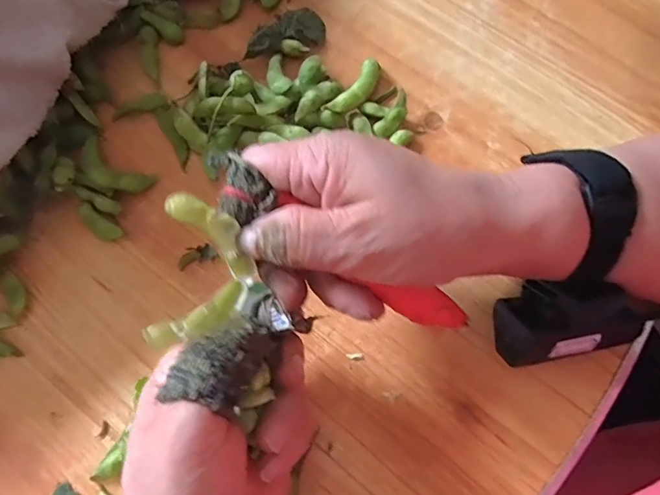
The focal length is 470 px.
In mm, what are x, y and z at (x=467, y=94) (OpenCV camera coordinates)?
(92, -103, 313)

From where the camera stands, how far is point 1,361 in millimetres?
263

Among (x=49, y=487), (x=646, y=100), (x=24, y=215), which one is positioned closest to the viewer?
(x=49, y=487)

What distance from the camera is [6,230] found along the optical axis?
10.77 inches

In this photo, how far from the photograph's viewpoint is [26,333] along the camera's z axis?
268 mm

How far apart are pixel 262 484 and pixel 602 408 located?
0.191 metres

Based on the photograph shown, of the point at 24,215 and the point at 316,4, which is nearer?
the point at 24,215

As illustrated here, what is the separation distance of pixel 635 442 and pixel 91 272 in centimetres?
38.8

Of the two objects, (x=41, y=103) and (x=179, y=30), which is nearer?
(x=41, y=103)

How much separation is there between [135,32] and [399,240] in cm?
25.6

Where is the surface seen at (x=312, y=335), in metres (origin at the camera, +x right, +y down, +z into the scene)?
(-0.010, 0.051, 0.270)

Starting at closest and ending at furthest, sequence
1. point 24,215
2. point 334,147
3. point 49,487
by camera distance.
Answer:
point 334,147, point 49,487, point 24,215

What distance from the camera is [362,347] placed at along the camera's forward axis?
0.267 metres

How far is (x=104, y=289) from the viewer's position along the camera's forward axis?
0.899 feet

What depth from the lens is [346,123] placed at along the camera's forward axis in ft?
0.988

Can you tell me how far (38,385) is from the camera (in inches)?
10.28

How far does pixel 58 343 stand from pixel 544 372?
0.909ft

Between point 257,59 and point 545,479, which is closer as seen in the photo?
point 545,479

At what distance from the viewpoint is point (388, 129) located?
0.985ft

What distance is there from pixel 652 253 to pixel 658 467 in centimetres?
19.7

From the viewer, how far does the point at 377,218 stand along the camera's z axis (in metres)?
0.178

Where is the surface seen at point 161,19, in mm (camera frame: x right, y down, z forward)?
(-115, -155, 317)

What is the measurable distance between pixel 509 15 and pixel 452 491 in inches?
12.28
